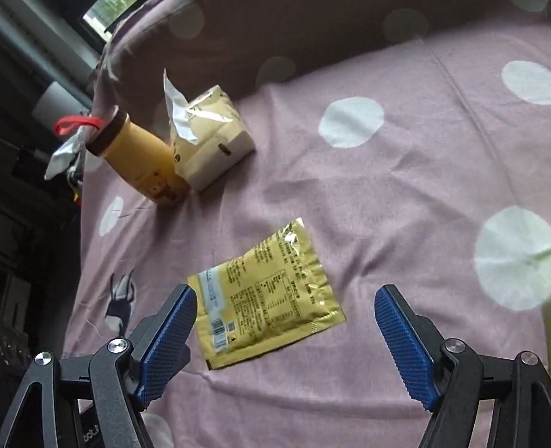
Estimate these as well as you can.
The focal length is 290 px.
[request] Which is closer: point <138, 271>, the packet seen at <266, 298>?
[reply] The packet seen at <266, 298>
[request] Which is closer: point <264, 365>, point <507, 330>?
[reply] Point <507, 330>
[request] Which is closer: point <443, 271>, point <178, 295>?
[reply] Point <178, 295>
[request] Which is closer: point <522, 242>, point <382, 52>?
[reply] Point <522, 242>
[request] How far apart are the packet seen at <266, 298> and point <382, 52> in real space, point to point?
[reply] 305mm
[request] In the actual world, point <443, 271> is how far from point <264, 365>?
[reply] 143mm
[request] I want to know how far point <507, 330> is from point <178, 295>.
[reply] 179mm
